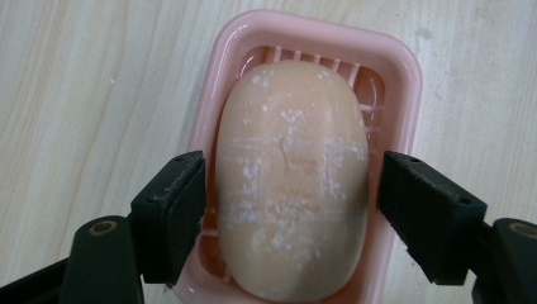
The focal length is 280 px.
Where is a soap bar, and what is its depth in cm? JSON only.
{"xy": [291, 167], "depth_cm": 8.4}
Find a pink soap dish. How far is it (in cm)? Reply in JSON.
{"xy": [267, 36], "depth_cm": 12.1}
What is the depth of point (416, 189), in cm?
7.8
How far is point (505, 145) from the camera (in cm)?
13.6
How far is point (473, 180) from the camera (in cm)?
13.6
